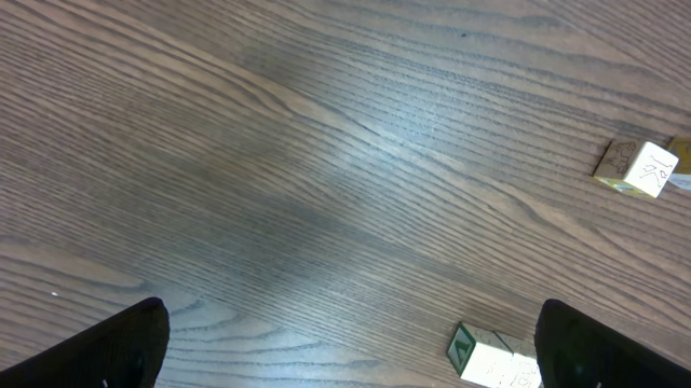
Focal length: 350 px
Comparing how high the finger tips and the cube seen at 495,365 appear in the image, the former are higher.
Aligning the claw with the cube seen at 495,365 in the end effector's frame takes 107 mm right and 148 mm down.
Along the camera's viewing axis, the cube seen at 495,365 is 250 mm out.
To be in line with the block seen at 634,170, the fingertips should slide 197 mm right.
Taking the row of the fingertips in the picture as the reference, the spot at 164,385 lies below it.
